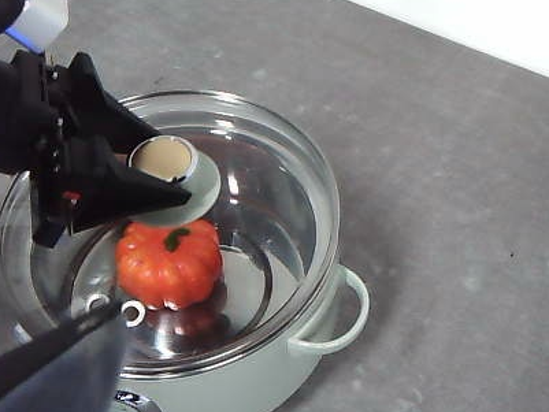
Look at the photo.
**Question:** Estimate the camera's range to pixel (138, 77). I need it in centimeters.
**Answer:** Depth: 76.9 centimeters.

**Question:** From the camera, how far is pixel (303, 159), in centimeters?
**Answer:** Approximately 50.4 centimeters.

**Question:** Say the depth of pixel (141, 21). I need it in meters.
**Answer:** Around 0.839 meters.

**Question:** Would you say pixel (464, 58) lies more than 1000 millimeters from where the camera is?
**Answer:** no

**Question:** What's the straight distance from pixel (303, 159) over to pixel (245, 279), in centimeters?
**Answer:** About 12.8 centimeters.

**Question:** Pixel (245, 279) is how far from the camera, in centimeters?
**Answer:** 55.9 centimeters from the camera.

